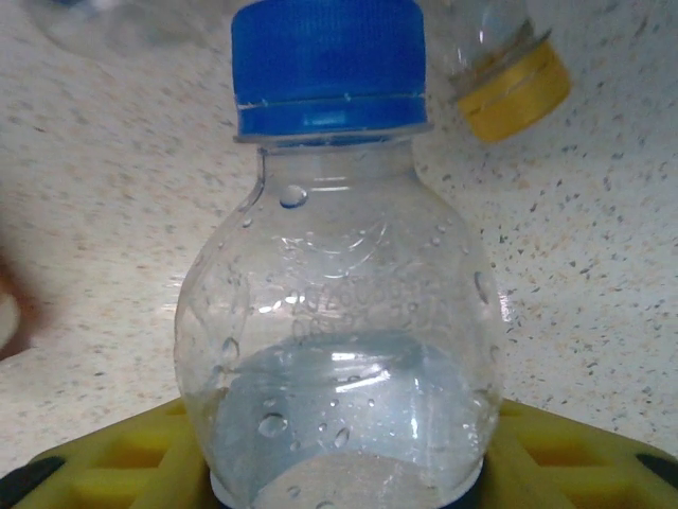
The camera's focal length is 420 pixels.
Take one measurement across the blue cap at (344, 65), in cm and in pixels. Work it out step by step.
Real span: about 3.2 cm
Edge pixels: (233, 69), (425, 63)
Span in the image = sqrt((425 - 233)^2 + (69 - 63)^2) = 192 px
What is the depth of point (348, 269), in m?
0.065
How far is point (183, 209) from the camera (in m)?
0.183
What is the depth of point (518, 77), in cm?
11.1
